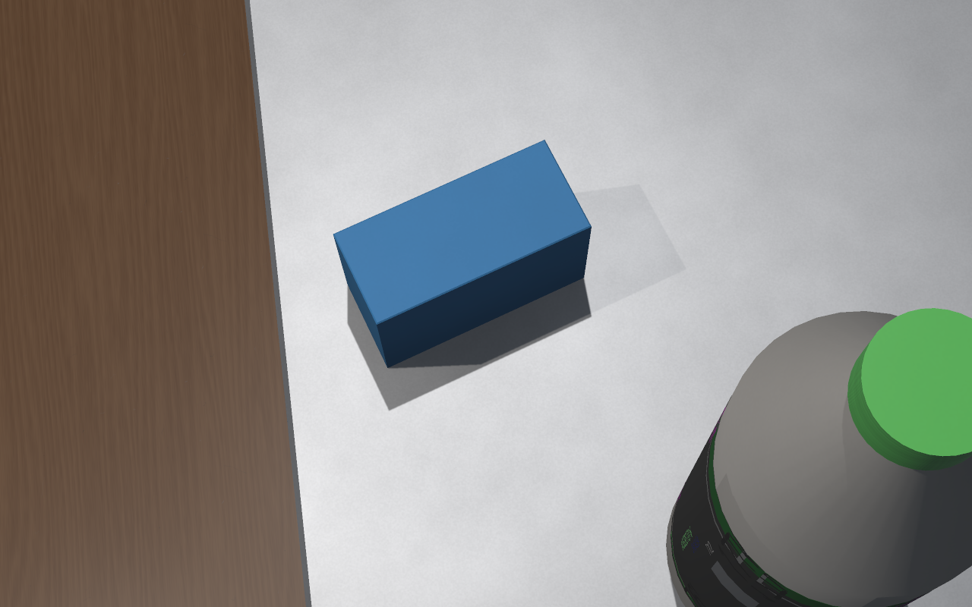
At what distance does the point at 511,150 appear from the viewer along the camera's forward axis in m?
0.539

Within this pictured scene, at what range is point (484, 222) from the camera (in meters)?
0.479

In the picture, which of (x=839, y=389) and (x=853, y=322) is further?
(x=853, y=322)

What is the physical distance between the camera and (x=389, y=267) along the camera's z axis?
0.475m

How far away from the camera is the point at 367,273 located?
1.557 ft

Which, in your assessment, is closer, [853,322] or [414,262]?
[853,322]

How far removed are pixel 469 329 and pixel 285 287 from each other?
63 mm

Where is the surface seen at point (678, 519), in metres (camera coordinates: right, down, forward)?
(0.056, 0.063, 0.461)

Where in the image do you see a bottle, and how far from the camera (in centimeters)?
[835,470], 33.4 centimeters

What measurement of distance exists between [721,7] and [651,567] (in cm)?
19.9

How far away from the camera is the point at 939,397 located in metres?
0.307

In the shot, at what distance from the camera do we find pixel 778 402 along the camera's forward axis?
351mm

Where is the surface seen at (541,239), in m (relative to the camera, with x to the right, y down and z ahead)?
(0.017, -0.019, 0.477)

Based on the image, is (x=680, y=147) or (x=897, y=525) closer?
(x=897, y=525)

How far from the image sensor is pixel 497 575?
493 mm

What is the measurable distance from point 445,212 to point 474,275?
22 millimetres

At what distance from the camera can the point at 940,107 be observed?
542 millimetres

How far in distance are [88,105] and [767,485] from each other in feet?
3.168
